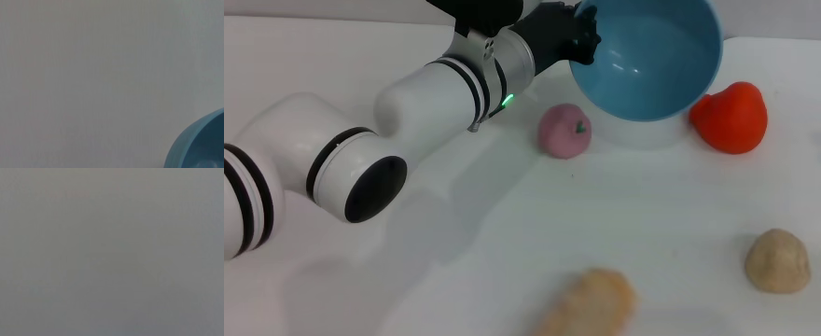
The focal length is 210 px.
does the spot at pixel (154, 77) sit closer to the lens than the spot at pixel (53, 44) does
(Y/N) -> N
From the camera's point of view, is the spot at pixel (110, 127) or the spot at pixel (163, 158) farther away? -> the spot at pixel (163, 158)
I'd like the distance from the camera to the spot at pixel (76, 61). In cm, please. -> approx. 32.8 centimeters
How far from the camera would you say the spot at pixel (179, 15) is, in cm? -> approx. 39.7 centimeters
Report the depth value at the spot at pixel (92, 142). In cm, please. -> approx. 33.5 centimeters
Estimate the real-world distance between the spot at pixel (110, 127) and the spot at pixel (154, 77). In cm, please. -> approx. 11.8 centimeters
